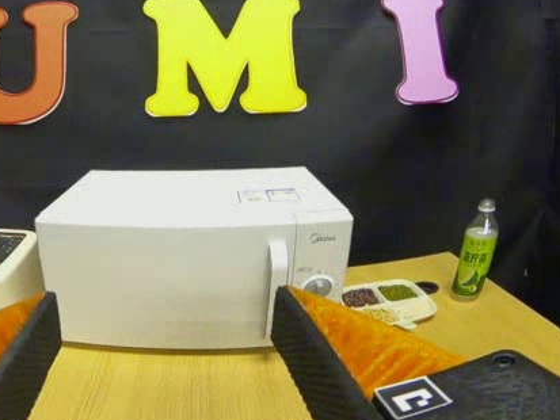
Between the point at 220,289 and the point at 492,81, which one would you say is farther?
the point at 492,81

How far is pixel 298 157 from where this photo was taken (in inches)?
36.10

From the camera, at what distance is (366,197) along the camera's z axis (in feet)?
3.220

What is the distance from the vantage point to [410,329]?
65.5 cm

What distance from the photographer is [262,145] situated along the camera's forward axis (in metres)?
0.898

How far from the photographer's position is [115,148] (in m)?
0.836

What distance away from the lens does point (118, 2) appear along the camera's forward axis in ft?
2.445

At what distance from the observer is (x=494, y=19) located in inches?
36.02

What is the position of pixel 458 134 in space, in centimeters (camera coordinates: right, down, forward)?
(44.2, -17.8, 98.4)

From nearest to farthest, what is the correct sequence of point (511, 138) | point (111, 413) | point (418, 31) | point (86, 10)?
point (111, 413)
point (86, 10)
point (418, 31)
point (511, 138)

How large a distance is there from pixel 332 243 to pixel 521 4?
0.934 metres

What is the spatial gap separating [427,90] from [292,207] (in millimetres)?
555

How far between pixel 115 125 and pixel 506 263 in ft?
3.695

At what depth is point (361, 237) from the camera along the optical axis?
3.327 ft

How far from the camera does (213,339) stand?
588mm

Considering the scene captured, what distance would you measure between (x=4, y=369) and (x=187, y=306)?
480 mm

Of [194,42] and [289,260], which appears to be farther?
[194,42]

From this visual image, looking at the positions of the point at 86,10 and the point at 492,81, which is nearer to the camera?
the point at 86,10

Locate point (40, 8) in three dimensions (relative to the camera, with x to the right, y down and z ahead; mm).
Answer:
(-489, -462, 700)

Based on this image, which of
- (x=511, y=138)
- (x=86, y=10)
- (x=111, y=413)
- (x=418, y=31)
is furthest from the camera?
(x=511, y=138)

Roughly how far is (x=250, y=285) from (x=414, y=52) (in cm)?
68.6

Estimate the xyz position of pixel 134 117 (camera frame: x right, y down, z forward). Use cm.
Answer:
(-29.5, -21.2, 82.7)

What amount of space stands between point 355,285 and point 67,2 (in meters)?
0.880
